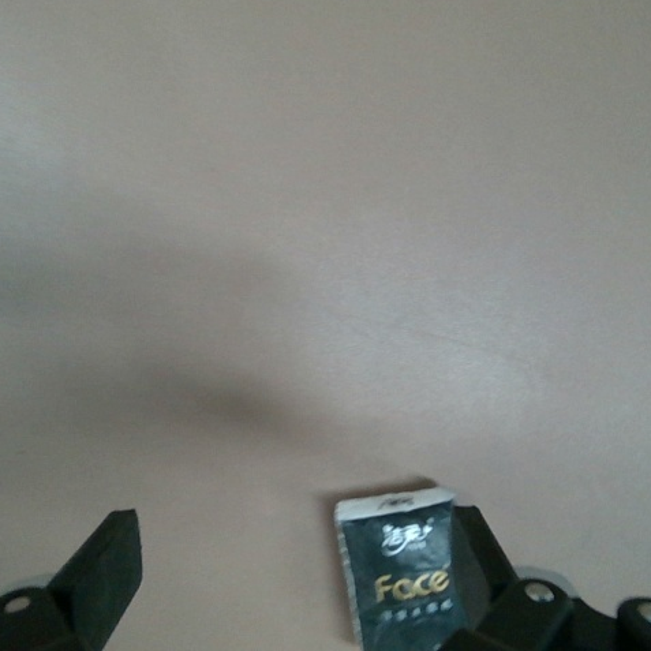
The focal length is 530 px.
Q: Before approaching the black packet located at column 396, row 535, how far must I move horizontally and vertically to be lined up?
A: 40 millimetres to the right and 39 millimetres down
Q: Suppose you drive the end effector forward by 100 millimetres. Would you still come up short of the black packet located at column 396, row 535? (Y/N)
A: N
